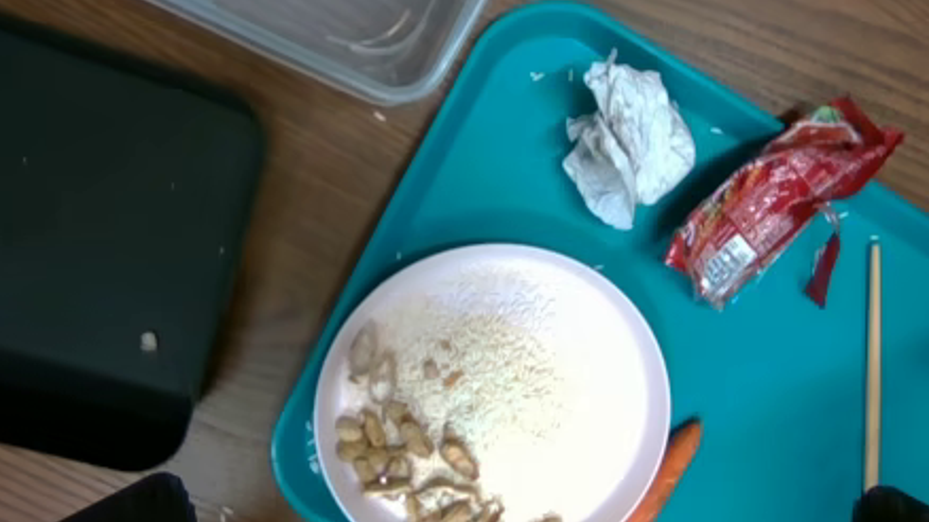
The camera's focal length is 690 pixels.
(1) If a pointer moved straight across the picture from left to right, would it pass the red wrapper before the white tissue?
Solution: No.
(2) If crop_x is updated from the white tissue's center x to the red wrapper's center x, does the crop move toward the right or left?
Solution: Right.
